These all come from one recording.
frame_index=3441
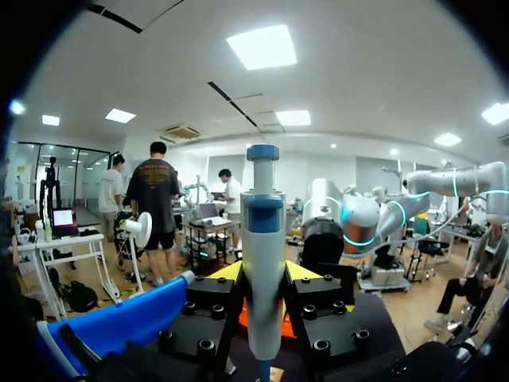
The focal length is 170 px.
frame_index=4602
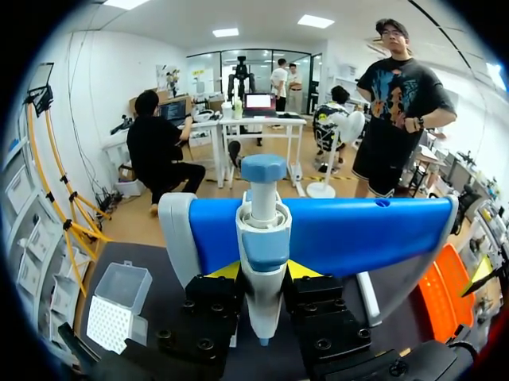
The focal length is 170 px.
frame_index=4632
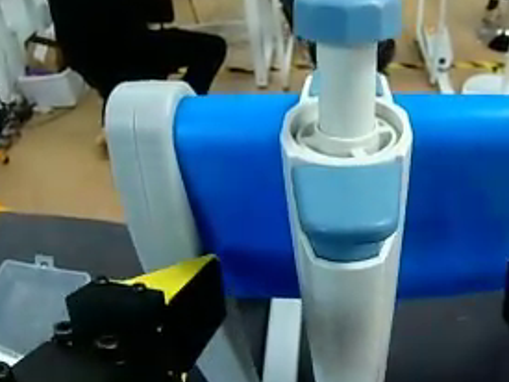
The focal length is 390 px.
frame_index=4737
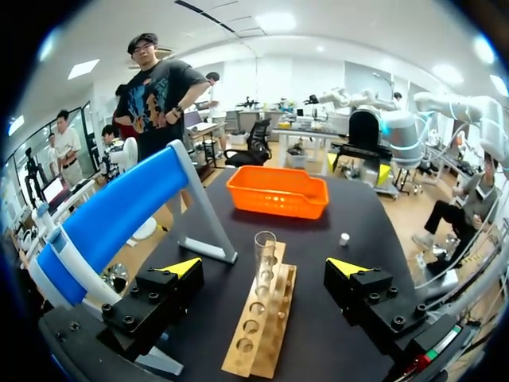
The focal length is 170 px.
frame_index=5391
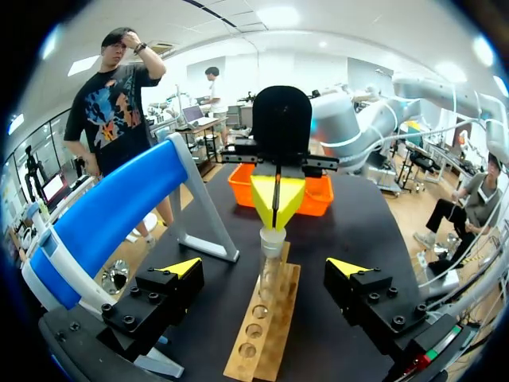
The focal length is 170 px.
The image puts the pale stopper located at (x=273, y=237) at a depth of 0.14 meters.
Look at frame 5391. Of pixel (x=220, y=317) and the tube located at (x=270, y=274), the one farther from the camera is pixel (x=220, y=317).
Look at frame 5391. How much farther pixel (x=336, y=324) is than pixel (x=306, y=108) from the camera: 0.06 meters.
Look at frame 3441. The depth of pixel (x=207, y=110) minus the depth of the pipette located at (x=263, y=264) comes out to 2.58 meters.
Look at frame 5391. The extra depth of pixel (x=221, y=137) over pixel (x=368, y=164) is 1.06 meters.
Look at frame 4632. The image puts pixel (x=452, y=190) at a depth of 0.10 meters.
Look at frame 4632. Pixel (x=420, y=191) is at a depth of 0.10 meters.
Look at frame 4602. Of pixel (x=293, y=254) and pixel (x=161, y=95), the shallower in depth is pixel (x=293, y=254).
